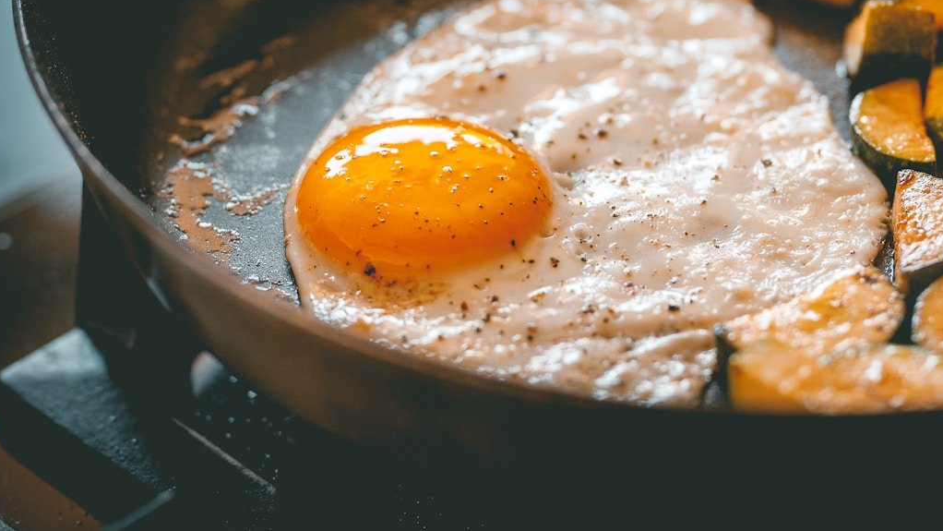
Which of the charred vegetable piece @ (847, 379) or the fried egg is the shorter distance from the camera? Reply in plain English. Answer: The charred vegetable piece, it seems.
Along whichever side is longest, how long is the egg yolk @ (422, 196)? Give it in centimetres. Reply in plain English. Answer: I'd put the egg yolk @ (422, 196) at 4.2 cm.
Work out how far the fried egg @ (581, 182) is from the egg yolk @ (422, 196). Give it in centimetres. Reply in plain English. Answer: About 3.1 cm apart.
